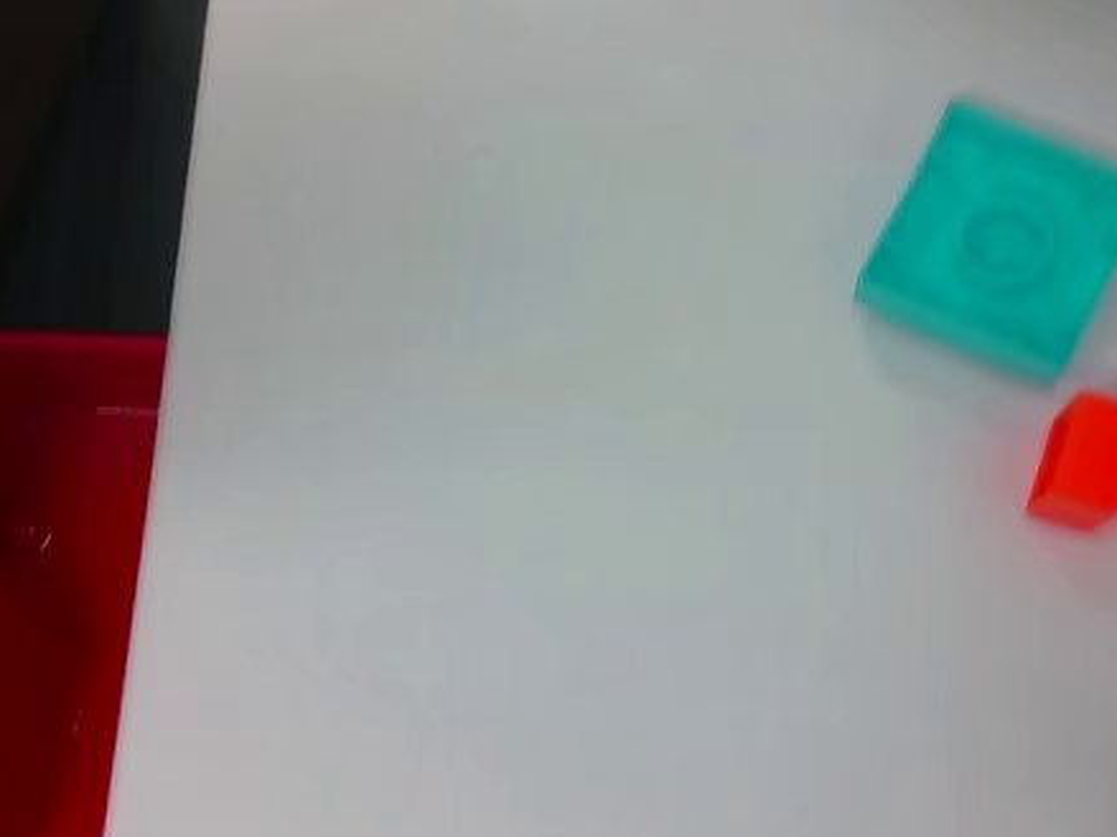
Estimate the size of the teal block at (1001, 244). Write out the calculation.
Real size ~ 3.5 cm
Edge pixels: (951, 345), (1055, 138)
Size in pixels = sqrt((1055 - 951)**2 + (345 - 138)**2) = 232 px
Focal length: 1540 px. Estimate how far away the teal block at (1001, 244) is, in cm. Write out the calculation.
Depth = focal length * real size / size in pixels = 1540 * 3.5 / 232 = 23.2 cm
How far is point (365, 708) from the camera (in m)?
0.226
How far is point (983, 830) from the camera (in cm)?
21.6
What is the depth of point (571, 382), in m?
0.234
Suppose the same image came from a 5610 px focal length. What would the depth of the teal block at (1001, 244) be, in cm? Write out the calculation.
Depth = focal length * real size / size in pixels = 5610 * 3.5 / 232 = 84.6 cm
